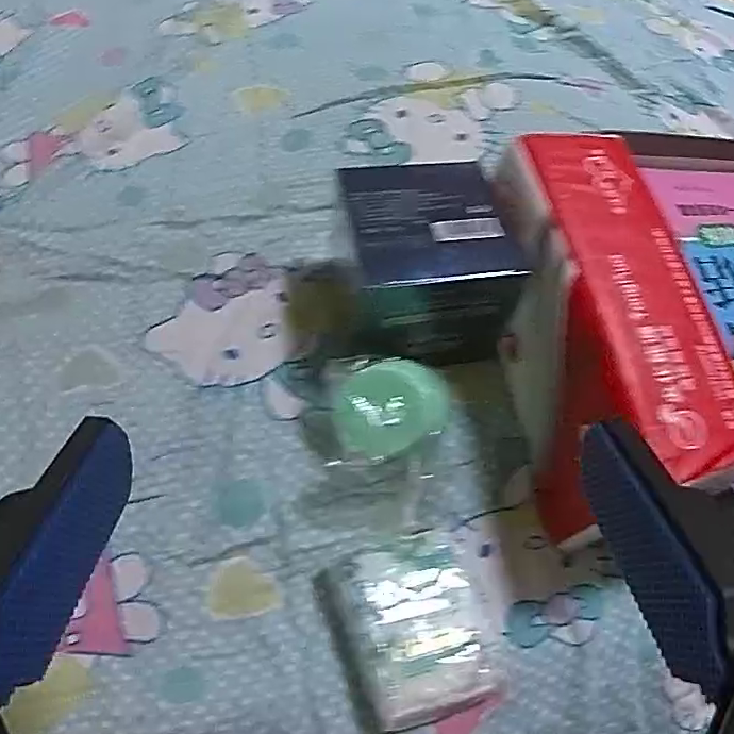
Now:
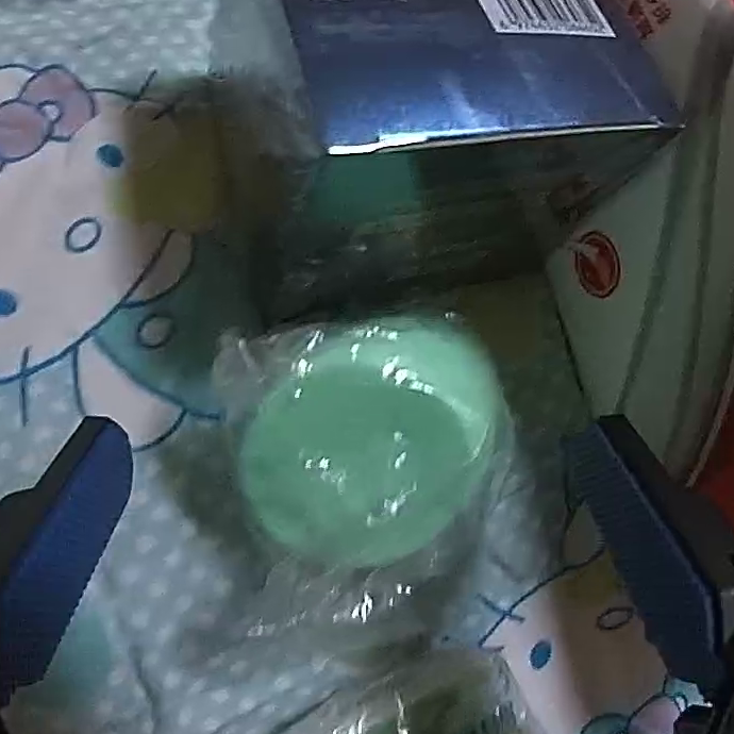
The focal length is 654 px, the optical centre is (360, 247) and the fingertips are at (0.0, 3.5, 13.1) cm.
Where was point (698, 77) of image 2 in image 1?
[538, 251]
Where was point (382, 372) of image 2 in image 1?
[393, 372]
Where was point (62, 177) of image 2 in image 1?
[258, 304]
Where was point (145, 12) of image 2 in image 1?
[295, 228]
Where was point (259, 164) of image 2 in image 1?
[349, 298]
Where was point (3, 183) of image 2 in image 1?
[230, 305]
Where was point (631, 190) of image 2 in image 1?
[519, 308]
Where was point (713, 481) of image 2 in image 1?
[561, 445]
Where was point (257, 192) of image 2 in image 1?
[349, 311]
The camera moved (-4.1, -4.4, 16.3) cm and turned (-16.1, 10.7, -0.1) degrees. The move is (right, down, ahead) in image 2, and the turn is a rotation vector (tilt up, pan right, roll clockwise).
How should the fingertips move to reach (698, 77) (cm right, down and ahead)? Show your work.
Match in image 1: (538, 251)
Lens distortion: too large to triangulate
Estimated depth ≈ 11.3 cm
Right of the camera ≈ 6.6 cm
Down from the camera ≈ -3.3 cm
From the fingertips = (right, down, depth) − fingertips = (6.6, -3.3, 11.3) − (0.0, 3.5, 13.1) = (6.6, -6.8, -1.8) cm
Is that point where the fingertips would close? no
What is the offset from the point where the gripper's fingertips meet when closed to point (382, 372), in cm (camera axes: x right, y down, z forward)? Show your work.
Match in image 1: (393, 372)
Lens distortion: small
Without the rotation = (393, 372) rotated by (16.1, -10.7, 0.1) degrees = (270, 186)
Disparity in y = 186 − 372 = -186 px
Pixels from centre = 186 − 247 = -61 px
Depth = (focal length × move down − pixels from centre × move ahead) ÷ disparity = (654 × (-4.4) − (-61) × 16.3) ÷ (-186) = (-2877.6 − (-994.3)) ÷ (-186) = -1883.3 ÷ (-186) = 10.1 cm
Right of the camera = (x − centre x) × depth ÷ focal length = (382 − 360) × 10.1 ÷ 654 = 0.3 cm
Down from the camera = (y − centre y) × depth ÷ focal length = (372 − 247) × 10.1 ÷ 654 = 1.9 cm
From the fingertips = (right, down, depth) − fingertips = (0.3, 1.9, 10.1) − (0.0, 3.5, 13.1) = (0.3, -1.6, -3.0) cm
Is that point where the fingertips would close? no
